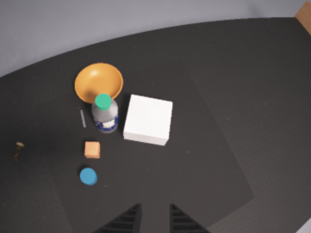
Q1. Give the 3D distance separating pixel (26, 39) and pixel (271, 172). No need to be exact.
A1. 166 centimetres

Q2. Give the depth of the cylinder seen at (88, 176) relative to the camera. No need to be exact.
A2. 40 centimetres

Q3. How far does the camera sit from the bottle seen at (105, 113)? No need to be exact.
A3. 40 centimetres

Q4. please estimate depth for the box seen at (148, 121)
No need to be exact.
A4. 45 centimetres

Q5. Pixel (271, 172) — depth? No need to be exact.
A5. 49 centimetres

Q6. Work out how far the bowl seen at (98, 81) is from the box seen at (148, 121). No need to be exact.
A6. 18 centimetres

